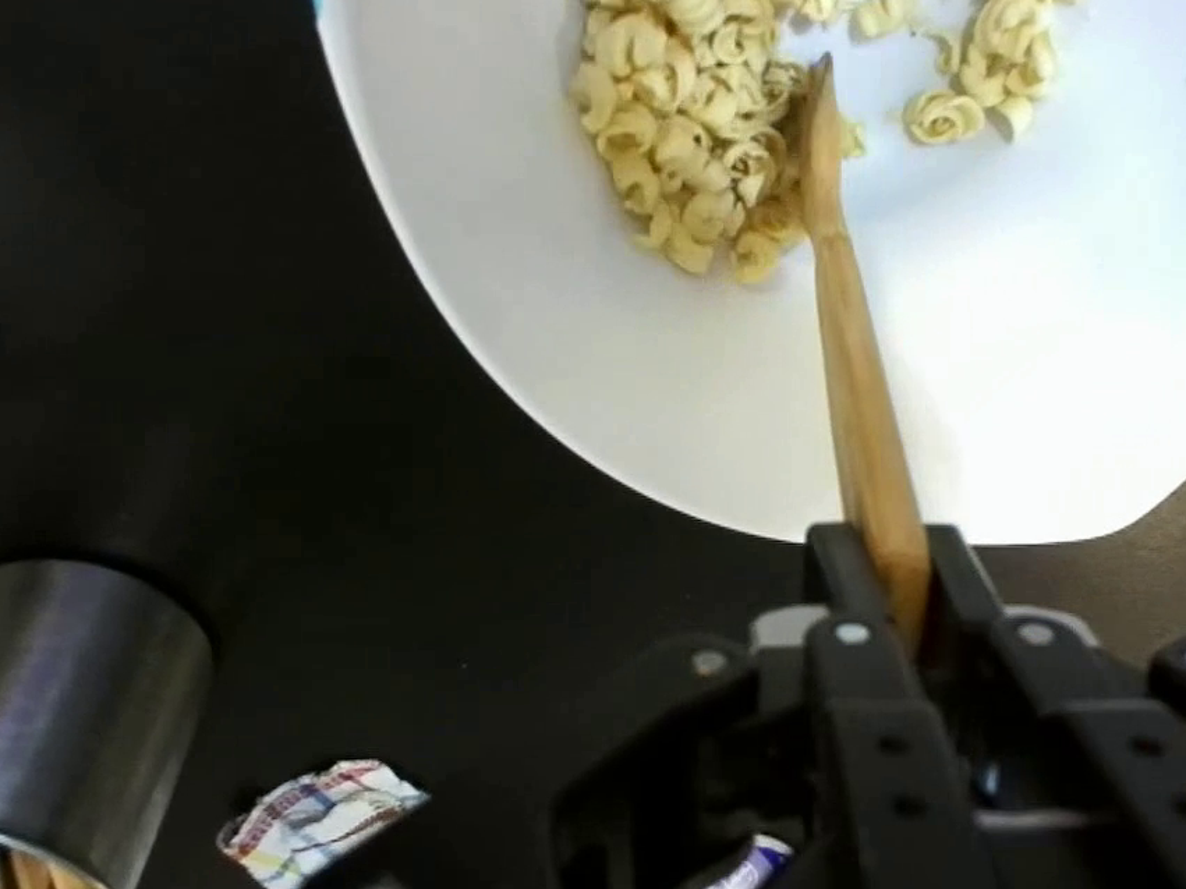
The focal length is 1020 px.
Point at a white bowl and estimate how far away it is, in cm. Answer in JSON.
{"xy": [1121, 266], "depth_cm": 33.2}
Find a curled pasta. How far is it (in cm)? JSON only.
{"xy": [941, 113], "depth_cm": 36.1}
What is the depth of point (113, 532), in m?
0.498
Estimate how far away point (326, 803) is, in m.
0.643
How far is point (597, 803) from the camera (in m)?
0.099
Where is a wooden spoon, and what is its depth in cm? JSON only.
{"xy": [878, 499], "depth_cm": 16.8}
